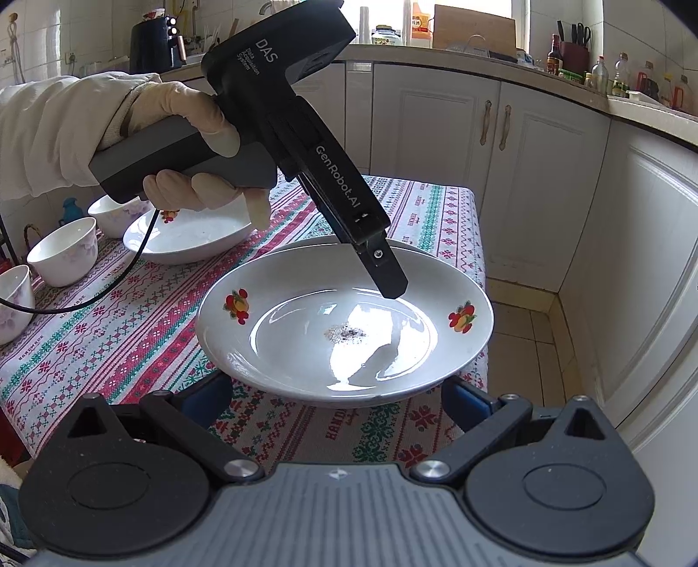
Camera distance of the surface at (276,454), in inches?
6.5 in
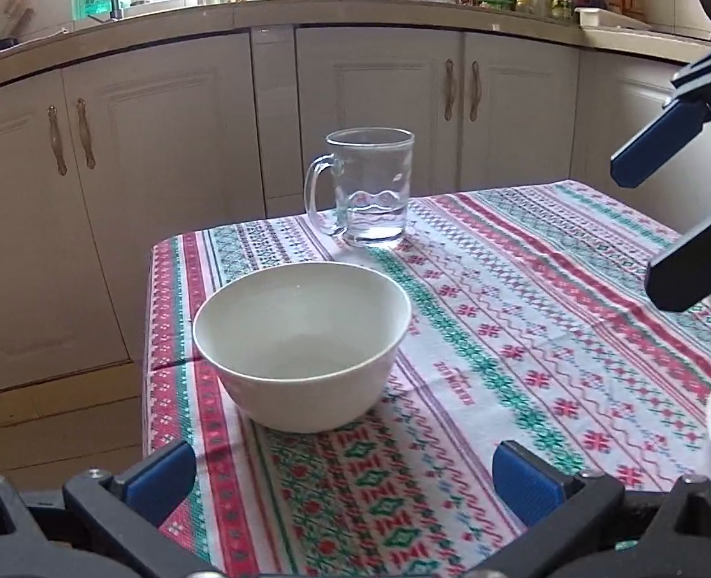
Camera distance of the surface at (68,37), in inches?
25.9 in
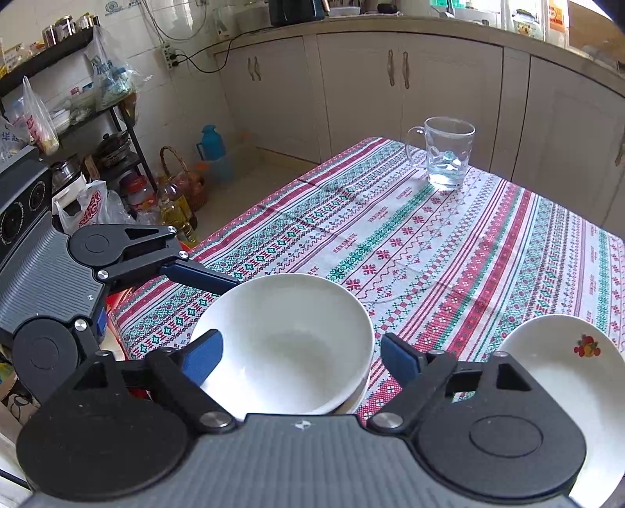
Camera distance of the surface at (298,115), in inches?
51.6 in
